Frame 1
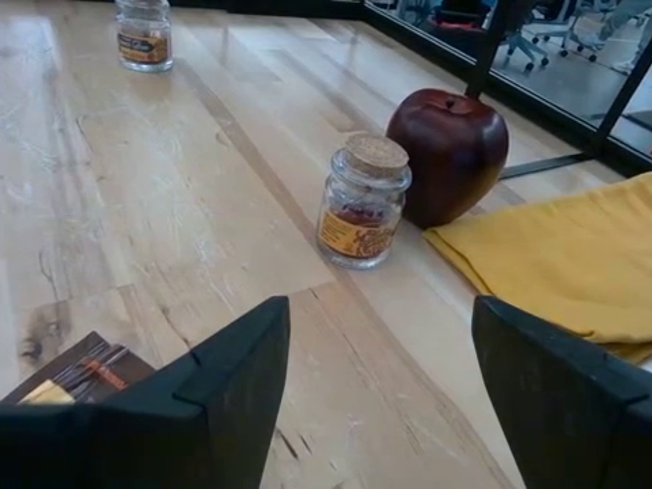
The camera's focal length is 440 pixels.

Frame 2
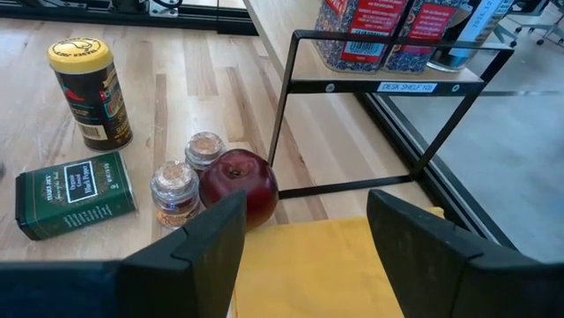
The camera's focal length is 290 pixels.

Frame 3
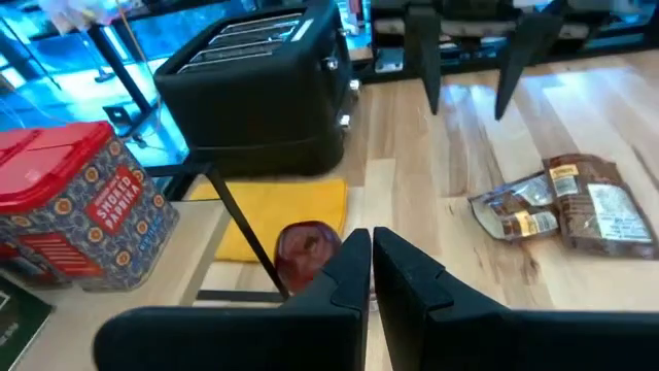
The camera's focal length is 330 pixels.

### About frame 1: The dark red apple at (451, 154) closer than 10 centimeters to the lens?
no

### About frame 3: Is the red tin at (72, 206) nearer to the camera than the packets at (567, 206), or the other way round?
the red tin

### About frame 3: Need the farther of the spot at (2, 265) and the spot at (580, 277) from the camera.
the spot at (580, 277)

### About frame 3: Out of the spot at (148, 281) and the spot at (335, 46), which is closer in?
the spot at (148, 281)

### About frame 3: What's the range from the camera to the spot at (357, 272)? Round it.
roughly 7 centimeters

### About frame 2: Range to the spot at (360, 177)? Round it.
roughly 36 centimeters

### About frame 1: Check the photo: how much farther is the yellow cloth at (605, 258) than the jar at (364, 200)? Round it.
roughly 6 centimeters

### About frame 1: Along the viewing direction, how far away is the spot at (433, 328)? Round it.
roughly 21 centimeters

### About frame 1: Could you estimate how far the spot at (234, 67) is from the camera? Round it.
roughly 41 centimeters

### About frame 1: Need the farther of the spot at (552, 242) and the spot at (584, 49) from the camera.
the spot at (584, 49)

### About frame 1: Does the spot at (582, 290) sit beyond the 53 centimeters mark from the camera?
no

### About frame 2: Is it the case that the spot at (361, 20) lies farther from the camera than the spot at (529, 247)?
no

